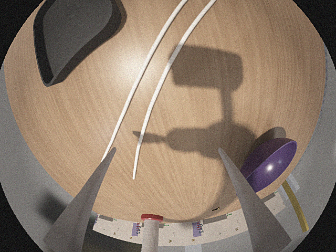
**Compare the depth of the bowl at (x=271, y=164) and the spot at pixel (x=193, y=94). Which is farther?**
bowl at (x=271, y=164)

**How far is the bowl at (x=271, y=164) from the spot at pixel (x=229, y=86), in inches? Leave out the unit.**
8.4

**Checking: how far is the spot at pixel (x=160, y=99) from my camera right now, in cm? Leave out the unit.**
11.4

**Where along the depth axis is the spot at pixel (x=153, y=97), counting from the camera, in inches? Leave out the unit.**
4.2

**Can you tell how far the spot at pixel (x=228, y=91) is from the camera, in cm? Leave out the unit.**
10.7

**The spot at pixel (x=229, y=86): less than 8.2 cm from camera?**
No

